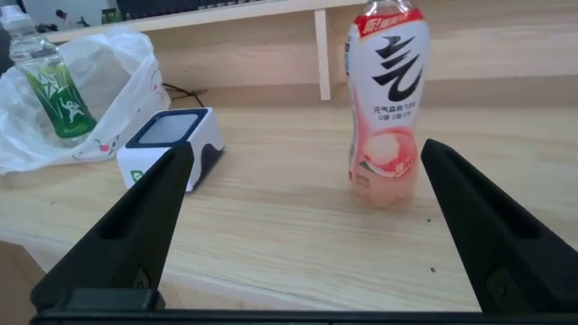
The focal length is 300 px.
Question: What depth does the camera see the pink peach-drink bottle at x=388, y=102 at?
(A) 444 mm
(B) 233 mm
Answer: B

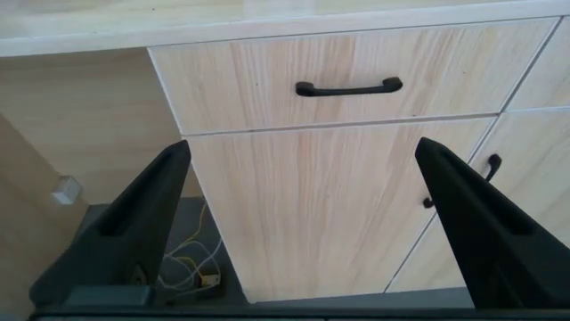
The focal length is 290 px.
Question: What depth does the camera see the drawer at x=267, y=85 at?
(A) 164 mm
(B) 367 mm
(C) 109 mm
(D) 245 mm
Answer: B

